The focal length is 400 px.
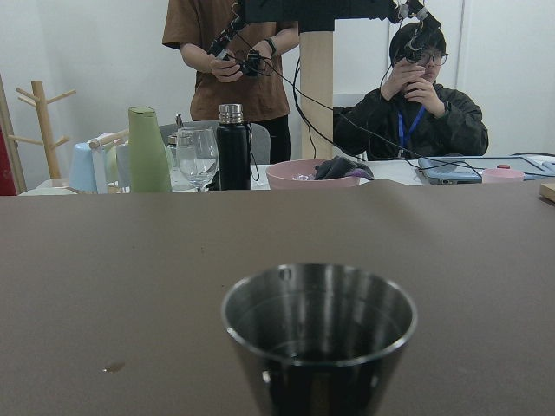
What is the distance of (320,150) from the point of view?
124.8 centimetres

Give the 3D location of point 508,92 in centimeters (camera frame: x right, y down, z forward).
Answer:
(144.2, -73.9, 251.6)

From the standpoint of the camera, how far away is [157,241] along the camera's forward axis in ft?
1.540

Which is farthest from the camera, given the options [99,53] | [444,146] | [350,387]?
[99,53]

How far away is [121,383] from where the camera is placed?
25.2cm

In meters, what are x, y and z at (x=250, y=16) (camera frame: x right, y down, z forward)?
(-0.080, -0.556, 1.153)

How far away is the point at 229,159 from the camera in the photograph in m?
0.856

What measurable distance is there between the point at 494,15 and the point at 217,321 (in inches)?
108.76

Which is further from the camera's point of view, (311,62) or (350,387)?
(311,62)

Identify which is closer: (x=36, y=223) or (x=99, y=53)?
(x=36, y=223)

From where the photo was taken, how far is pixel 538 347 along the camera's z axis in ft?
0.884

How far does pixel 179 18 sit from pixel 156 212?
1.207 m

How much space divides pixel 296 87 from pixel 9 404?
124.7cm

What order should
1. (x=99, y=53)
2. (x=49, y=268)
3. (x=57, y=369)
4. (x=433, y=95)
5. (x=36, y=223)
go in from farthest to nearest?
(x=99, y=53), (x=433, y=95), (x=36, y=223), (x=49, y=268), (x=57, y=369)

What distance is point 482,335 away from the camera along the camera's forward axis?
0.285 metres

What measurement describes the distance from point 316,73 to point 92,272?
965 millimetres

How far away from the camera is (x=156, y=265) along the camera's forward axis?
16.13 inches

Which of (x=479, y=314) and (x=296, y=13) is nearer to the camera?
(x=479, y=314)

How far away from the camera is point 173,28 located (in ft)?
5.015

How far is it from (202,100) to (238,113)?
2.574ft

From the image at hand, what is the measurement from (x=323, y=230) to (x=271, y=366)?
32.6cm

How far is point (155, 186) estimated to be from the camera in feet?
2.368

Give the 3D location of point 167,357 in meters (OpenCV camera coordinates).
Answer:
(-0.075, 0.100, 0.274)
